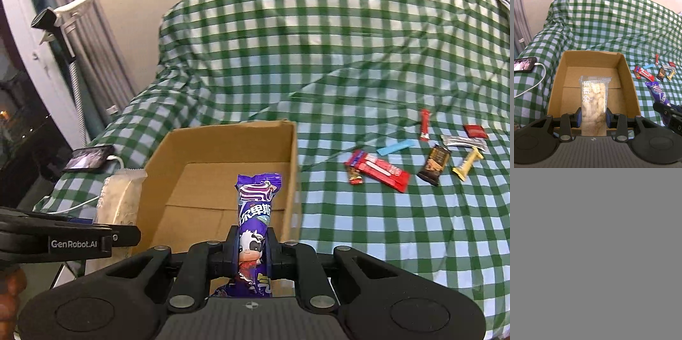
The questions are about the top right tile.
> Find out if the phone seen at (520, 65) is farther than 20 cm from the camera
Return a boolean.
True
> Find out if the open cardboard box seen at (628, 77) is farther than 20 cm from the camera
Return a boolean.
True
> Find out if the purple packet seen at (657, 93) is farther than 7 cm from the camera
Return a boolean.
True
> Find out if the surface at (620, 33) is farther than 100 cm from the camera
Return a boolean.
False
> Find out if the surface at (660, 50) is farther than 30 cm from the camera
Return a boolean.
True
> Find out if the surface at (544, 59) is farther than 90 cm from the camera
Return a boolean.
False
